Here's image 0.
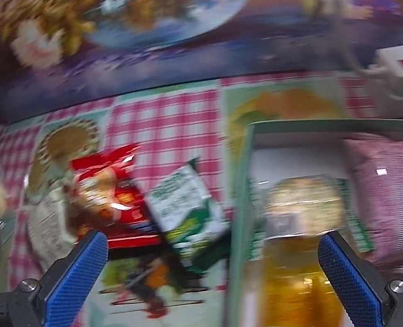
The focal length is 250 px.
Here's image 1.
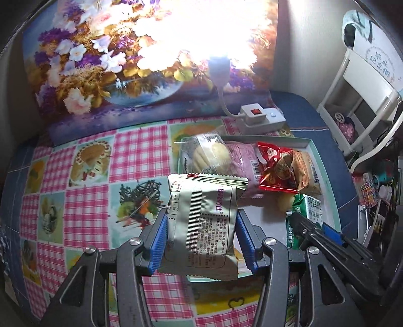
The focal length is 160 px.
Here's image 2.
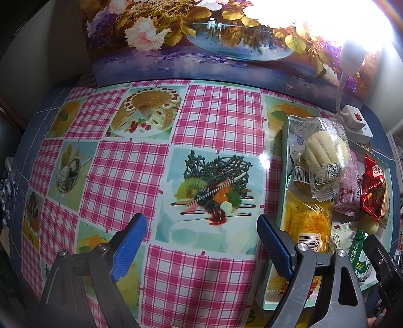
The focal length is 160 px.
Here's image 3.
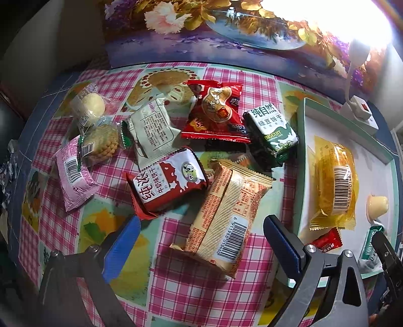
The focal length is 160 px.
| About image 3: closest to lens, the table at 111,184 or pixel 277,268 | Pixel 277,268. |
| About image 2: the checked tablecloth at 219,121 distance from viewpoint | 8.1 inches. |
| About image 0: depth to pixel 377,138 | 6.1 inches. |
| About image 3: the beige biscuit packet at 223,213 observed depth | 4.8 inches. |
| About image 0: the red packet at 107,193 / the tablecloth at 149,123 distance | 3.7 inches. |
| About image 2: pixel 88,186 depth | 7.2 inches. |
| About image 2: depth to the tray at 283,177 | 6.0 inches. |
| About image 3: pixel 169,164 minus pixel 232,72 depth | -3.0 inches. |
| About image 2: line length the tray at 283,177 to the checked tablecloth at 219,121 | 4.4 inches. |
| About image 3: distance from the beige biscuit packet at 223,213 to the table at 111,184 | 5.5 inches. |
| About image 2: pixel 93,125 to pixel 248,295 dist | 13.7 inches. |
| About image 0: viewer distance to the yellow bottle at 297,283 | 4.8 inches. |
